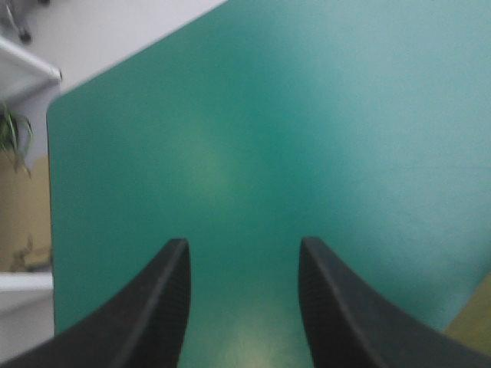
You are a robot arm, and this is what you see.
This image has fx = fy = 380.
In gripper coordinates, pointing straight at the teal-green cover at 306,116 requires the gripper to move down.
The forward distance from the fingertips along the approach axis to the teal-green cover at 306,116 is 32.2 centimetres.
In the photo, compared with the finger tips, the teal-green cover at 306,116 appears higher.
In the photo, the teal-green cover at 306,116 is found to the right of the gripper.
